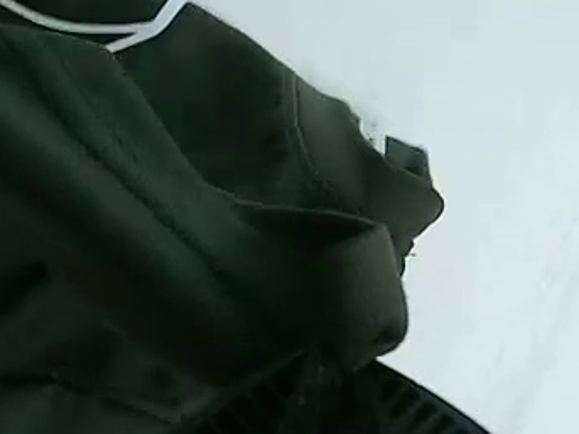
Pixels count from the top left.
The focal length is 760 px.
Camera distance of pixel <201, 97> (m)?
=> ~0.257 m
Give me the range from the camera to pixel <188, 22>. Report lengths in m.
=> ~0.261 m
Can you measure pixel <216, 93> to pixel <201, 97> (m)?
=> ~0.005 m
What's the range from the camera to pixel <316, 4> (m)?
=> ~0.292 m
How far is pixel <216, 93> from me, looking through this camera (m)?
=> ~0.258 m
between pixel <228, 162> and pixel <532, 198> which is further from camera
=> pixel <532, 198>
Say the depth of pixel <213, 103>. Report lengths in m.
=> ~0.257 m
